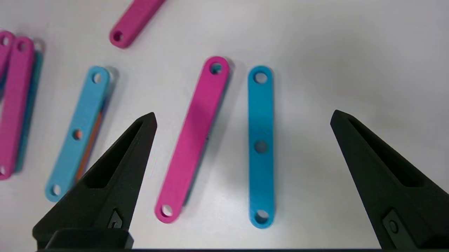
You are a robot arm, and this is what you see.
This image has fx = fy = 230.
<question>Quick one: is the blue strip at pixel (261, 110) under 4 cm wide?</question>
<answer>Yes</answer>
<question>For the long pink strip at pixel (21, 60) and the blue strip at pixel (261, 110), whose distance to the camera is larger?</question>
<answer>long pink strip</answer>
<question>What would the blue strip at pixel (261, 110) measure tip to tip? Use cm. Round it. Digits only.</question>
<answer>11</answer>
